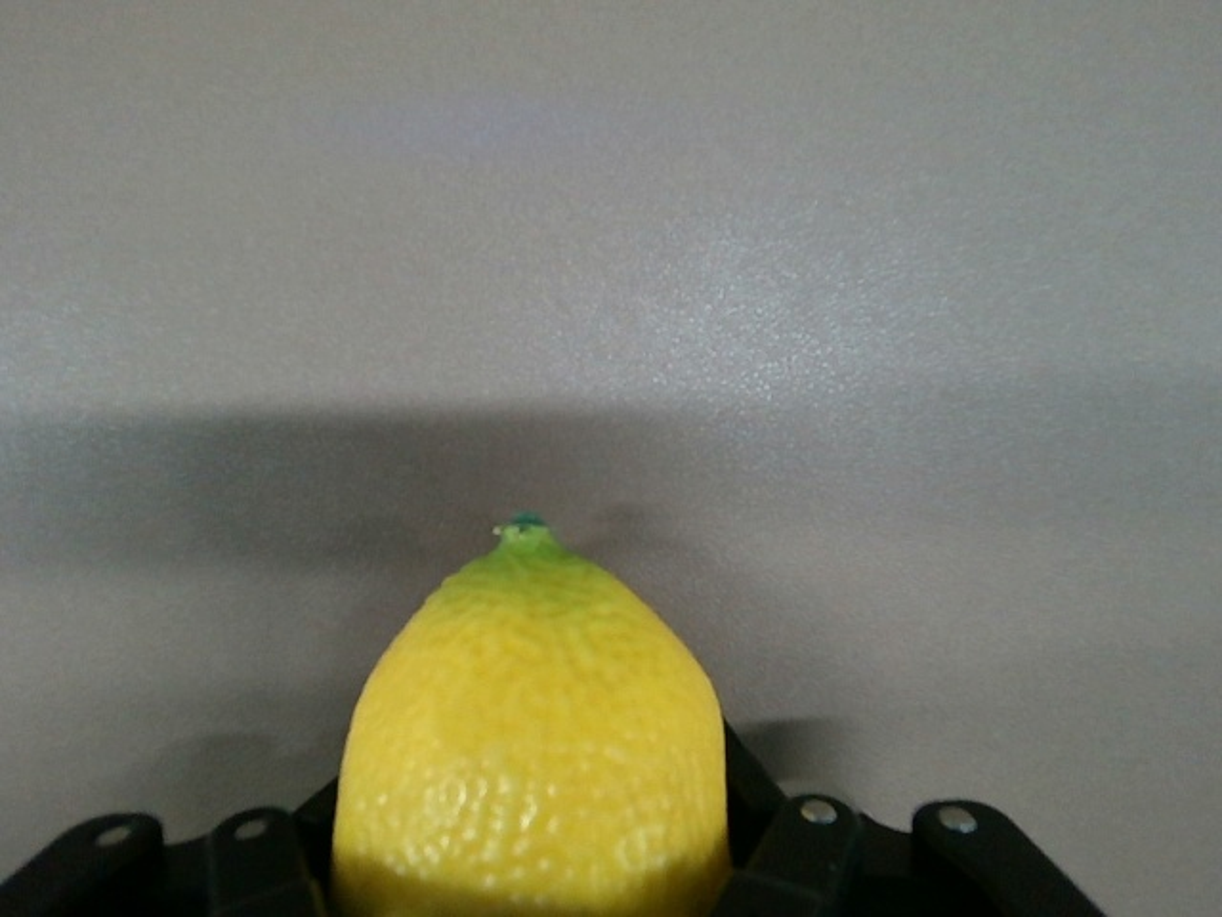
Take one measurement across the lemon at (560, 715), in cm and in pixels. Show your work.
Real size ≈ 5.5 cm
Endpoints: (354, 715), (720, 715)
Size in the image = 720 - 354 = 366 px
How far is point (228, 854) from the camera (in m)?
0.098
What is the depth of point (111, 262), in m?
0.137
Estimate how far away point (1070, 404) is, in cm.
14.5
